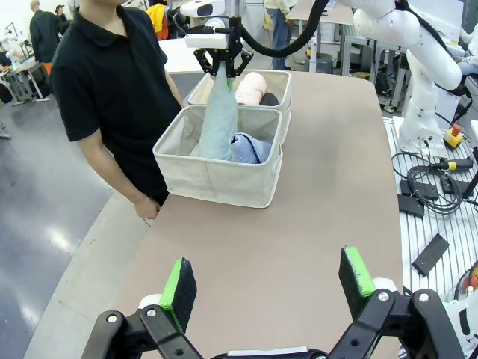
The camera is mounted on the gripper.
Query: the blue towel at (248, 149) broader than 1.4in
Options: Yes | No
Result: Yes
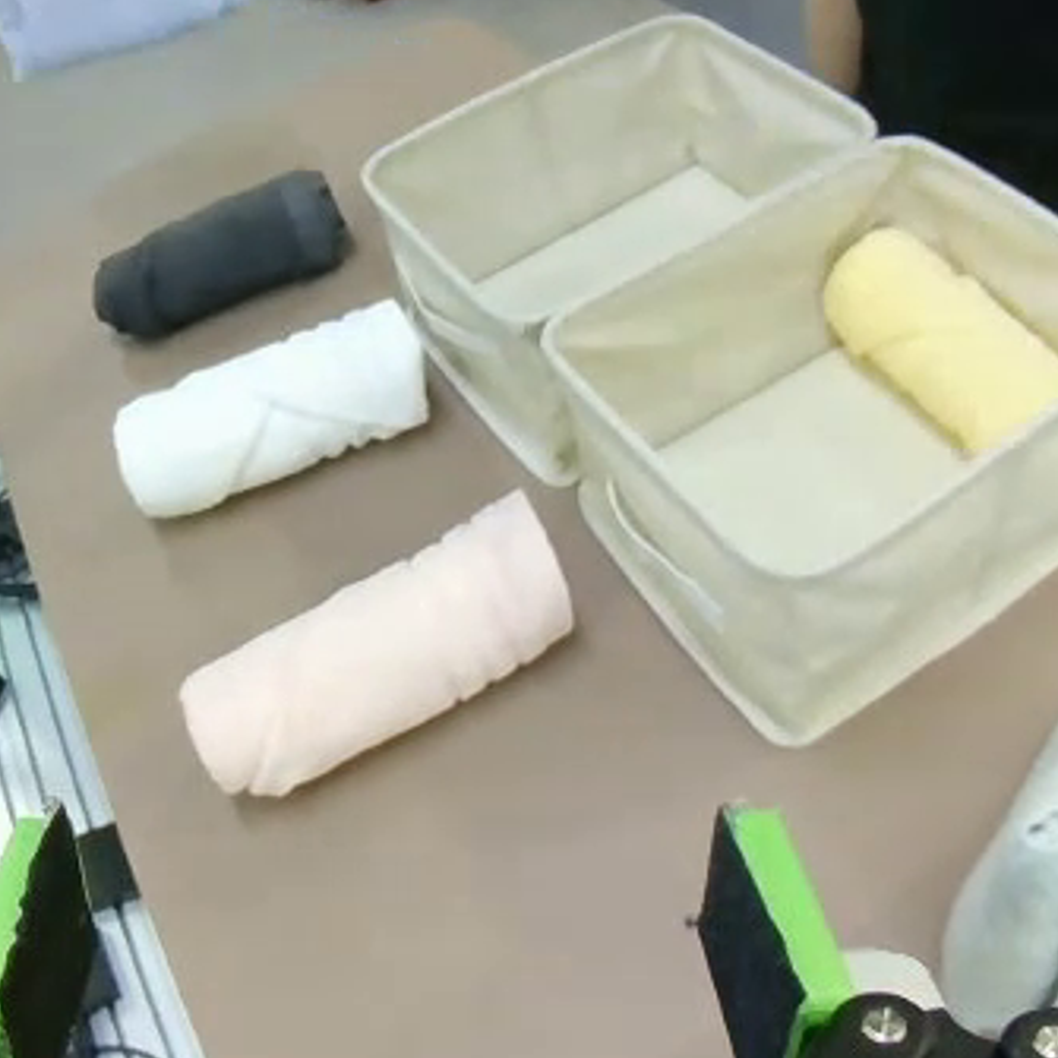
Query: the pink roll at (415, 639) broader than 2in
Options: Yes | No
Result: Yes
